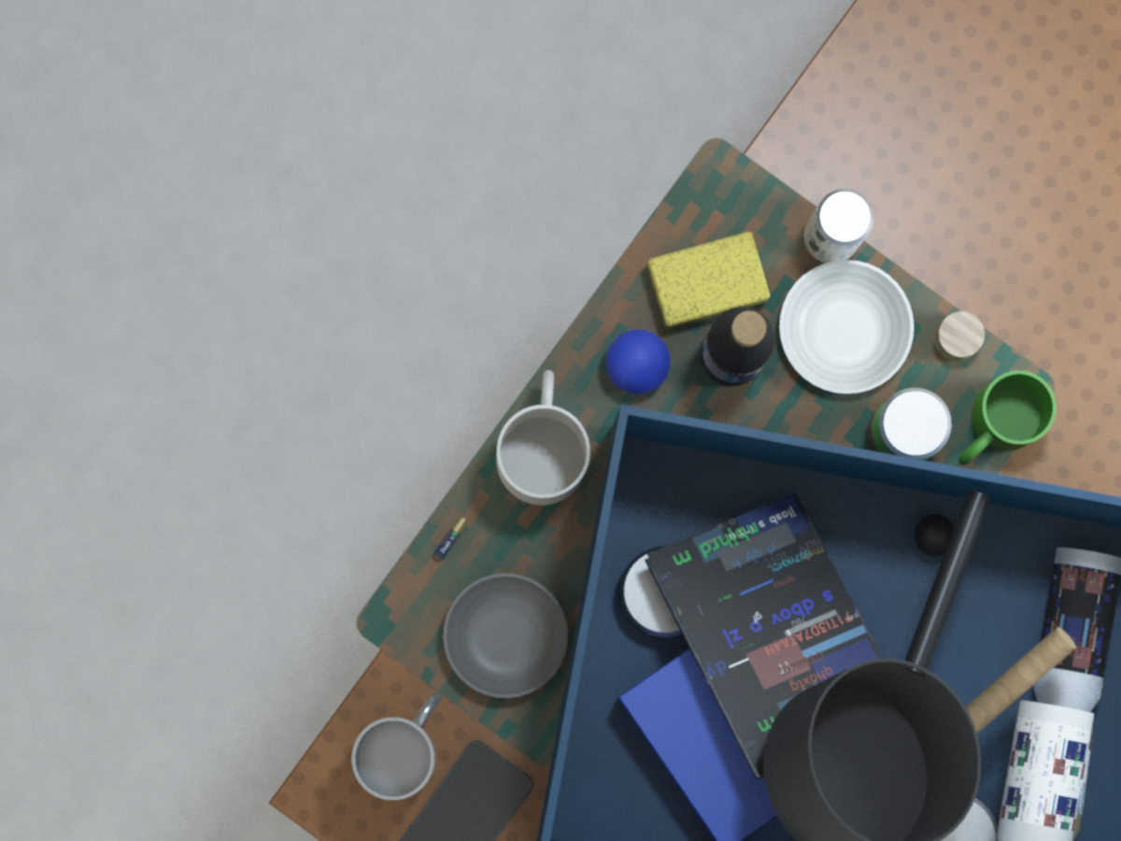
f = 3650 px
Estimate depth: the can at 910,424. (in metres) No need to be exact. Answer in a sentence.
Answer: The camera is separated from the can at 910,424 by 3.3 meters.
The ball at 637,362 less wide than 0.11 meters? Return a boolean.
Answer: true
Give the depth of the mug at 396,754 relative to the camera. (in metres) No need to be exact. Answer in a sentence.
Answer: The z-distance from the camera to the mug at 396,754 is 3.4 meters.
